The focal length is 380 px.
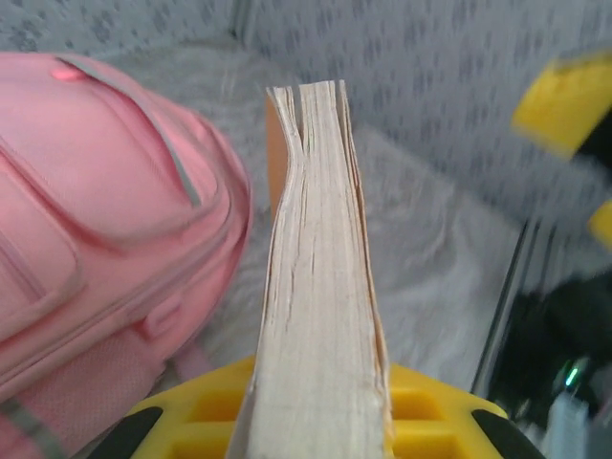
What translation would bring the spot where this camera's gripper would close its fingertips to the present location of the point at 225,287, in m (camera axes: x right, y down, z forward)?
(-0.083, 0.020, 0.265)

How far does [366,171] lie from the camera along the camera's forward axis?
628mm

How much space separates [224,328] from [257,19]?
0.71m

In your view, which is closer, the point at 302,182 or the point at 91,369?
the point at 302,182

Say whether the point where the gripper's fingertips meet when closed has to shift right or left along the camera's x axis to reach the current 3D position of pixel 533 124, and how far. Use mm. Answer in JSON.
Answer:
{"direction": "right", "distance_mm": 123}

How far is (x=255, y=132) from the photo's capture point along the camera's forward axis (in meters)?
0.60

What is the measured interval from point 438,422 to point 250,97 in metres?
0.67

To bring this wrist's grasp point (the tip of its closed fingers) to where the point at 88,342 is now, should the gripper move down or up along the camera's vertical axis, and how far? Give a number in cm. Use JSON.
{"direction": "down", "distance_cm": 3.9}

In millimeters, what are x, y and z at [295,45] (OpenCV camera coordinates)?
(-33, -394, 797)

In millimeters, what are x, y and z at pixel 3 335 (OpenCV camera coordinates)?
(-174, 59, 210)

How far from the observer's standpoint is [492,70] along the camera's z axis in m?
0.62

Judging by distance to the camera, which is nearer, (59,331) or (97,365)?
(59,331)

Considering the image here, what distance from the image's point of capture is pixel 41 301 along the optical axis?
22.5 centimetres

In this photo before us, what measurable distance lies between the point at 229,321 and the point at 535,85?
0.32m

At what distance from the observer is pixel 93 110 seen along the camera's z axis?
0.33m

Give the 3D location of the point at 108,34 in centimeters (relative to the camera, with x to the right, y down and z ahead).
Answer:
(-33.2, -32.0, 60.9)

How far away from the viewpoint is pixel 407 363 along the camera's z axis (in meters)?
0.42

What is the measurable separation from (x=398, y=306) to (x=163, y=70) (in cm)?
53.6

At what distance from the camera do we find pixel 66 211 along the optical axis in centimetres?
26.5

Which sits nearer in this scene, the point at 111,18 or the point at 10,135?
the point at 10,135

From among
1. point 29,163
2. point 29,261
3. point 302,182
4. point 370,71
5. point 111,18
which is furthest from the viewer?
point 370,71

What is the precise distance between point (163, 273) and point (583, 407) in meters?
0.51

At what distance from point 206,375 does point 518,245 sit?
67.2cm

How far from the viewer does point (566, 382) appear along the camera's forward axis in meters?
0.44

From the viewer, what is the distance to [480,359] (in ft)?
1.49

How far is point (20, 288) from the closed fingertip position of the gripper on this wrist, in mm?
219

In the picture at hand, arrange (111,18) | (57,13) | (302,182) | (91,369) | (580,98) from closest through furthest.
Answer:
(302,182) < (580,98) < (91,369) < (57,13) < (111,18)
